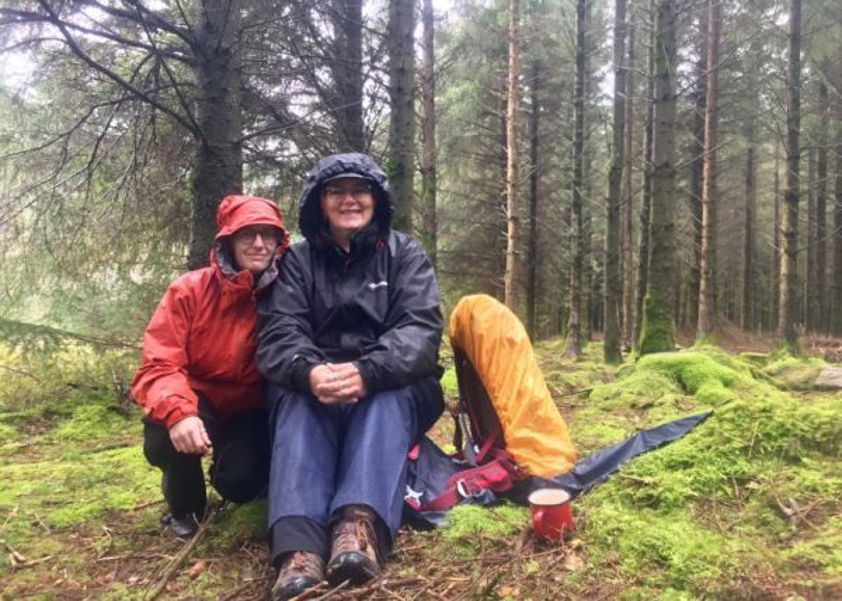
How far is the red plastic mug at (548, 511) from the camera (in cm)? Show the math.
Endpoints: (550, 487), (550, 542)
Actual size ≈ 21.9 cm
Size in pixels = 542 - 487 = 55 px
Focal length ≈ 610 px
Distance = focal length × actual size / size in pixels = 610 × 21.9 / 55 = 242.9 cm
